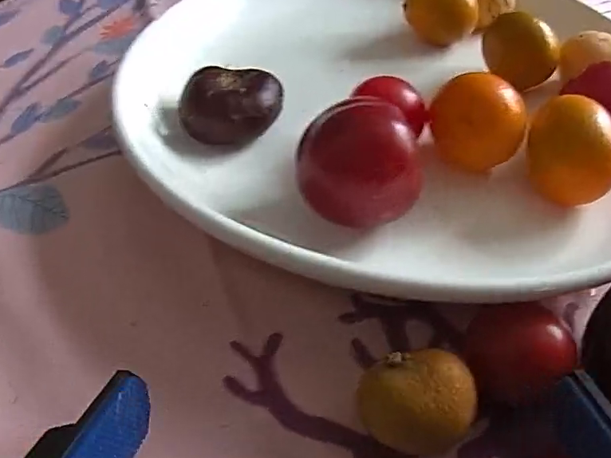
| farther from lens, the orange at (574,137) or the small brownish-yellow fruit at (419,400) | orange |
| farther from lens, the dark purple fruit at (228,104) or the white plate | white plate |
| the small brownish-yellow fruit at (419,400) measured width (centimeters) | 3 |
